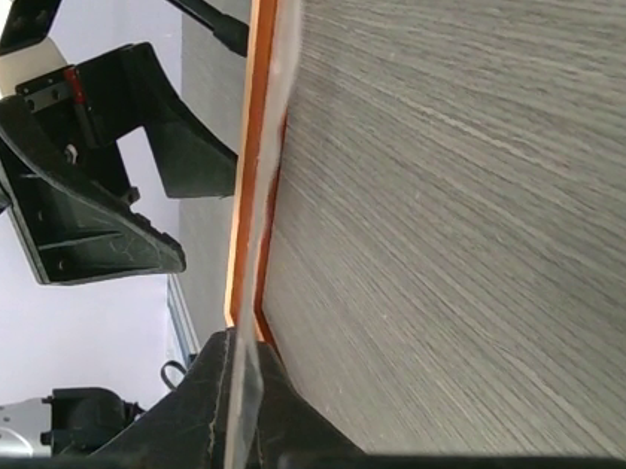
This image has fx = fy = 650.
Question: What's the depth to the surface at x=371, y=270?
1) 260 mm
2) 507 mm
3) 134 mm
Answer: 1

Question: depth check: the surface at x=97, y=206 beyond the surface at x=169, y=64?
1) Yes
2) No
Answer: 2

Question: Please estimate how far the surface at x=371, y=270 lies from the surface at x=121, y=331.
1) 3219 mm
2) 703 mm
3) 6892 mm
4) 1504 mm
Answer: 2

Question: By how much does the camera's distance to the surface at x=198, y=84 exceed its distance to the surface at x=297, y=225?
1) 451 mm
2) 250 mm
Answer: 2

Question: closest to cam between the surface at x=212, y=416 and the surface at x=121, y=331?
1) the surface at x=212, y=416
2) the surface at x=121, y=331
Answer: 1

